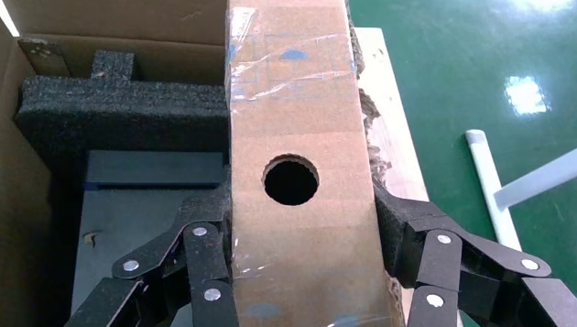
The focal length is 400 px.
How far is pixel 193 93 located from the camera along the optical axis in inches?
16.82

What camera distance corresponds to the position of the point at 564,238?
134.4cm

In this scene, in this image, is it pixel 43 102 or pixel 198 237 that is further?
pixel 43 102

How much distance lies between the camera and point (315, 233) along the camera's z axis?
0.134m

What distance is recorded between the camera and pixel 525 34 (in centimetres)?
176.0

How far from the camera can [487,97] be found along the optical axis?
1575 millimetres

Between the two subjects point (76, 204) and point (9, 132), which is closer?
point (9, 132)

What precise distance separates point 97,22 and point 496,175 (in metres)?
1.345

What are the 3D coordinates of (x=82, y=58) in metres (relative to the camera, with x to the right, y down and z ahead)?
(-0.234, -0.120, 0.447)

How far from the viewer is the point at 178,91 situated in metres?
0.425

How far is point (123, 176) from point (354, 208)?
384mm

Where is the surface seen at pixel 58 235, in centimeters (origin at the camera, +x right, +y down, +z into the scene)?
(-29.9, 9.4, 50.1)

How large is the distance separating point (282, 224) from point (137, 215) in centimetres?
37.5

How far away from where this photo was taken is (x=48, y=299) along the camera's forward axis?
0.467 meters

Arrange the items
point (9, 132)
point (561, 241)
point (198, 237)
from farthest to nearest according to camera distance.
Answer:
point (561, 241), point (9, 132), point (198, 237)

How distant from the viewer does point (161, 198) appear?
47.6 centimetres

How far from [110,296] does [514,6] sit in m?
2.145

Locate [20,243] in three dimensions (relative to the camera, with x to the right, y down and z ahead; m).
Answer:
(-0.280, 0.083, 0.402)

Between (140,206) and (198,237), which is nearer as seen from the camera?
(198,237)

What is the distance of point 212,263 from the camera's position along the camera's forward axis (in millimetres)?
101

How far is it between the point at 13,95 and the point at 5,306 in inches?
8.20

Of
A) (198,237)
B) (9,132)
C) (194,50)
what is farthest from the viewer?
(194,50)

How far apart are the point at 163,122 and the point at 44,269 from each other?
0.769ft
